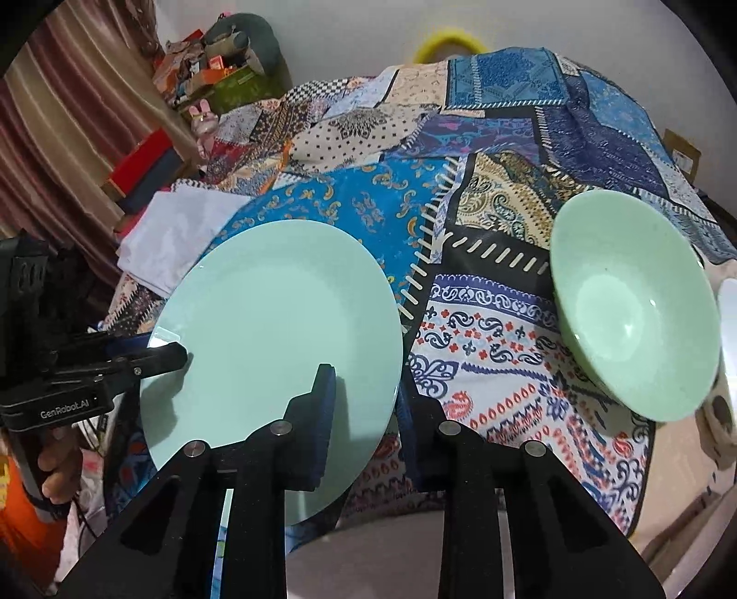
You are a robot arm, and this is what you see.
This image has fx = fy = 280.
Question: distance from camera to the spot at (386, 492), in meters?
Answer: 0.118 meters

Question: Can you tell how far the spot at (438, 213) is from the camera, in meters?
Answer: 0.188 meters

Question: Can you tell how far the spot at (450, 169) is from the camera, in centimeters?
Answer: 20.8 centimeters

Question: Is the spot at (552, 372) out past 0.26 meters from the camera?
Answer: No

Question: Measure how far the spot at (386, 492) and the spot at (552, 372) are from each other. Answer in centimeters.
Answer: 10.8 centimeters

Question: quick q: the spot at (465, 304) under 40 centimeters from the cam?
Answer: Yes

